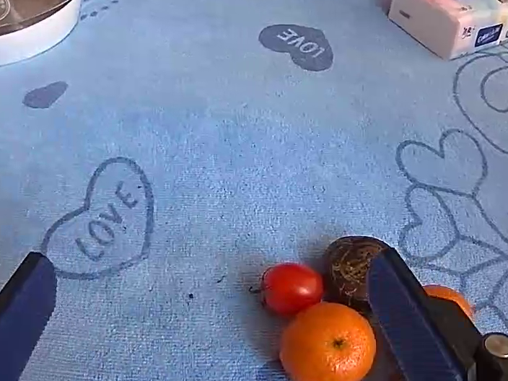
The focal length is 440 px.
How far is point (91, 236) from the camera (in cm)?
22.6
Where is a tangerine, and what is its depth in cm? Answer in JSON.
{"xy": [327, 346], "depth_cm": 15.6}
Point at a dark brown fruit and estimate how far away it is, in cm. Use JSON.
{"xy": [350, 263], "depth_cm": 19.6}
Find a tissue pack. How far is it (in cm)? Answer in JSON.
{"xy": [454, 12], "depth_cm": 35.6}
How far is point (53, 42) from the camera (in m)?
0.364
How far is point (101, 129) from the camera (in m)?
0.286
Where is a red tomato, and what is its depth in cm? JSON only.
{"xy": [291, 288], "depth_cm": 18.5}
